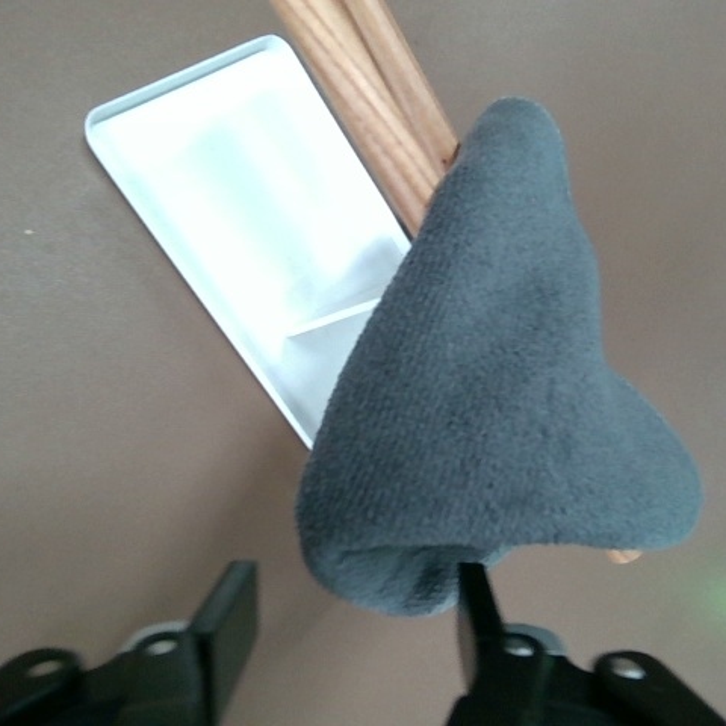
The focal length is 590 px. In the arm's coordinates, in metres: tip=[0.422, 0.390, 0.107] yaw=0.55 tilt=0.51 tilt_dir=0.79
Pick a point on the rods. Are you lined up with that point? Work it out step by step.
Rods: at (360, 76)
Spot straight below the gripper: (358, 591)
Gap right in the image ~ 0.014 m
Gap up in the image ~ 0.161 m
Image right, in the arm's axes = (cos(yaw), sin(yaw)) = (cos(0.55), sin(0.55)) = (0.853, 0.523)
Image up, in the arm's axes = (-sin(yaw), cos(yaw)) = (-0.523, 0.853)
Move = gap right * image right + gap up * image up = 0.014 * (0.853, 0.523) + 0.161 * (-0.523, 0.853) = (-0.072, 0.145) m
Goal = tip + move = (0.422, 0.390) + (-0.072, 0.145) = (0.350, 0.535) m
Length of the move = sqrt((-0.072)**2 + 0.145**2) = 0.162 m
Lined up (within 0.02 m)? 0.162 >= 0.02, so no
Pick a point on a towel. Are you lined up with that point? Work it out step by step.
Towel: at (496, 407)
Spot straight below the gripper: (358, 591)
Gap right in the image ~ 0.022 m
Gap up in the image ~ 0.052 m
Image right, in the arm's axes = (cos(yaw), sin(yaw)) = (cos(0.55), sin(0.55)) = (0.853, 0.523)
Image up, in the arm's axes = (-sin(yaw), cos(yaw)) = (-0.523, 0.853)
Move = gap right * image right + gap up * image up = 0.022 * (0.853, 0.523) + 0.052 * (-0.523, 0.853) = (-0.008, 0.056) m
Goal = tip + move = (0.422, 0.390) + (-0.008, 0.056) = (0.414, 0.446) m
Length of the move = sqrt((-0.008)**2 + 0.056**2) = 0.057 m
Lined up (within 0.02 m)? 0.057 >= 0.02, so no
